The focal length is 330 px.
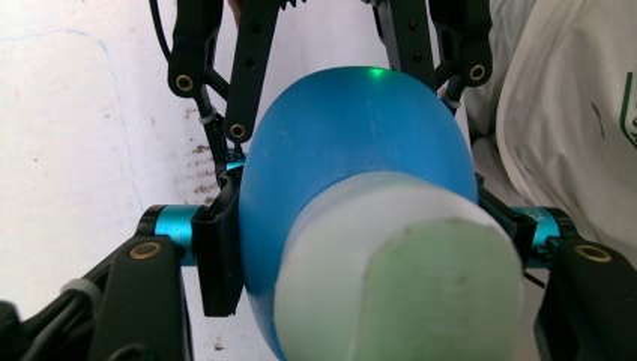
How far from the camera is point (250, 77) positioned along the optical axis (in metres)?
0.109

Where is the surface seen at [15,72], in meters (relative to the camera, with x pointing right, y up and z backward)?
(-0.256, 0.091, -0.274)

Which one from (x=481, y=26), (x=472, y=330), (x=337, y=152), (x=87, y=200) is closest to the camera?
(x=472, y=330)

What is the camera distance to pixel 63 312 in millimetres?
64

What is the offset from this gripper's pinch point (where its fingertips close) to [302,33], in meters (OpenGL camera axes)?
(-0.024, 0.130, -0.172)

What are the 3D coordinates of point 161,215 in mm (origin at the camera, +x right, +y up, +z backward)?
(-41, -9, -85)

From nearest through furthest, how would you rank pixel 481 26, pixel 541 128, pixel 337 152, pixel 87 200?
pixel 337 152, pixel 481 26, pixel 87 200, pixel 541 128

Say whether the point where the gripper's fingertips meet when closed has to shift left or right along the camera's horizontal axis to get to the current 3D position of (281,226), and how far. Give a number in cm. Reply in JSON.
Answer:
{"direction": "left", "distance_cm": 1.8}

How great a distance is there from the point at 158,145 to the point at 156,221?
0.227m

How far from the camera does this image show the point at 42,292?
0.286 meters

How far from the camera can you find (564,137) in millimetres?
361

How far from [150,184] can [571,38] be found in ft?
1.500

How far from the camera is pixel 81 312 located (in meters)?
0.066

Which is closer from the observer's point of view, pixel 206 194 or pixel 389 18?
pixel 389 18

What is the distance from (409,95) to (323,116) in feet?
0.073

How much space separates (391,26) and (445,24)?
0.074 feet

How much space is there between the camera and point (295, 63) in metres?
0.285

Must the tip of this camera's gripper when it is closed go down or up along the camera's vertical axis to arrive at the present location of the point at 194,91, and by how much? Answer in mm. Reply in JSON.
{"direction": "up", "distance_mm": 33}

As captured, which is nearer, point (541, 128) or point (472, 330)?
point (472, 330)

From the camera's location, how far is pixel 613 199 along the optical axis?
0.340 meters

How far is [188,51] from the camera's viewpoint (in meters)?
0.108

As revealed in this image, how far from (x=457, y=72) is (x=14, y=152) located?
1.150 feet

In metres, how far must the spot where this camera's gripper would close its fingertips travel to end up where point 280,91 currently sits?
0.197

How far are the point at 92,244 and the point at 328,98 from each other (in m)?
0.299

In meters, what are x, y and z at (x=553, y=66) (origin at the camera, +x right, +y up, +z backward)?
(0.267, 0.129, -0.367)

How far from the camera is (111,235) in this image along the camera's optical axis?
0.286 metres
